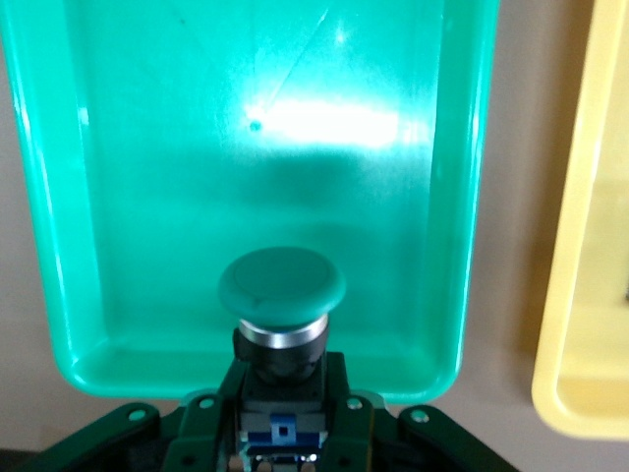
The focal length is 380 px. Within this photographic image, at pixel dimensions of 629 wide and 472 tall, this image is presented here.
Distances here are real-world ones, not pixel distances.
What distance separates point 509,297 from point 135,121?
0.258 m

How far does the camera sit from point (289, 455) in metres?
0.126

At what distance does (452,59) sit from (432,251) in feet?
0.358

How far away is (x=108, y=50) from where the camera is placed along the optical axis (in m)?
0.217

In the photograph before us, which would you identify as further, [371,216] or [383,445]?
[371,216]

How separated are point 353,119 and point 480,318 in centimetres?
15.1

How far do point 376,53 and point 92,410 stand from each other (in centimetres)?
30.7

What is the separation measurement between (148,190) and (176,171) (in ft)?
0.071

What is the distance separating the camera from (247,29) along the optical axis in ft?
0.699

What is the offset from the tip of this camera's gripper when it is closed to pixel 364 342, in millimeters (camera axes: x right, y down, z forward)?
(42, 10, 90)

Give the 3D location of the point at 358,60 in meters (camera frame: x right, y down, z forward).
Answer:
(0.023, -0.101, 0.215)

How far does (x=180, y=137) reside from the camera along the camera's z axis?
8.96 inches

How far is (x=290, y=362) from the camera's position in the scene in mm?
117

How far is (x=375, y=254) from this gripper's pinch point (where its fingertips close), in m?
0.103

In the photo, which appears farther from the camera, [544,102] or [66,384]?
[66,384]

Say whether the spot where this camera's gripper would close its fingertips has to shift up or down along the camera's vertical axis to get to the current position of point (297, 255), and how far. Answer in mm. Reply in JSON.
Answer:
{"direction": "up", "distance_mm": 54}

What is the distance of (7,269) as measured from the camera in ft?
0.817

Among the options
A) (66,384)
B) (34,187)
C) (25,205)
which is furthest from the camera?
(66,384)

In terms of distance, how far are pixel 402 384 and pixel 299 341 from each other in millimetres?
153

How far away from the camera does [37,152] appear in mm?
207

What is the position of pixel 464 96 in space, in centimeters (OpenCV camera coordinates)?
(7.9, -7.6, 20.4)

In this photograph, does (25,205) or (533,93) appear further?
(25,205)

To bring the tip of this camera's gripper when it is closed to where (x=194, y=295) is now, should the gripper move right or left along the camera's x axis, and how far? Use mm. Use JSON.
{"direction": "left", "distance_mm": 70}

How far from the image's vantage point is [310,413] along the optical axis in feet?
0.392

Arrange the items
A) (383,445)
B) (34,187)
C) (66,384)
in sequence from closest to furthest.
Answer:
(383,445), (34,187), (66,384)

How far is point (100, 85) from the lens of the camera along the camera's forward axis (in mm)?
222

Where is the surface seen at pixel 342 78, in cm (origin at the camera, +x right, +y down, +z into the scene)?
(1.5, -9.1, 21.7)
